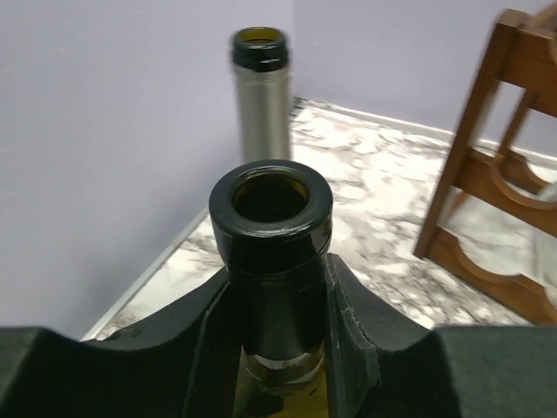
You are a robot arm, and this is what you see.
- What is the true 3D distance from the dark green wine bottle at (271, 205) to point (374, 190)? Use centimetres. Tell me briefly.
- 44.9 cm or so.
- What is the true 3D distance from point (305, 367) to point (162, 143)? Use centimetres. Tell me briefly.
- 37.7 cm or so.
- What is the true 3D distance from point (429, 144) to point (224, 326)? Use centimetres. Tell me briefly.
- 57.3 cm or so.
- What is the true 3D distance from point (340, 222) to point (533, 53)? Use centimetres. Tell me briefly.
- 28.1 cm or so.
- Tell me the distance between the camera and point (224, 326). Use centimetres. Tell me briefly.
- 10.1 cm, roughly.
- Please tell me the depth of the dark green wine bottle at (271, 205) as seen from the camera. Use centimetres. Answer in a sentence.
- Its depth is about 9.7 cm.
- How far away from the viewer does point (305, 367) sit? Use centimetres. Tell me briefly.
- Roughly 11.9 cm from the viewpoint.
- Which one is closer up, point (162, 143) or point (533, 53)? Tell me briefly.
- Point (533, 53).
